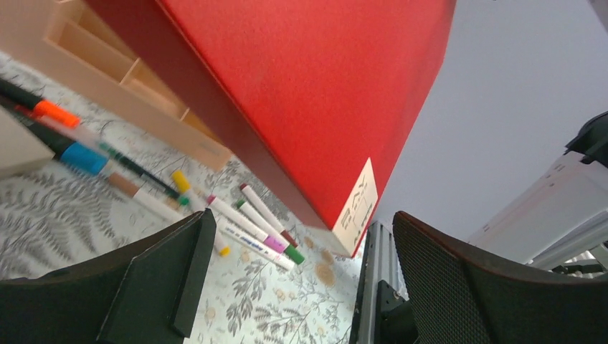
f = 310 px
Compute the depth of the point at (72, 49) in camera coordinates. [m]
0.360m
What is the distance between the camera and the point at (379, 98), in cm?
20.3cm
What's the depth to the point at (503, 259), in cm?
8.4cm
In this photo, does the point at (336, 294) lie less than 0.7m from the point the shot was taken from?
yep
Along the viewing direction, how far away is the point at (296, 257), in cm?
43.5cm
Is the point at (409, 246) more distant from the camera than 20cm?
nope
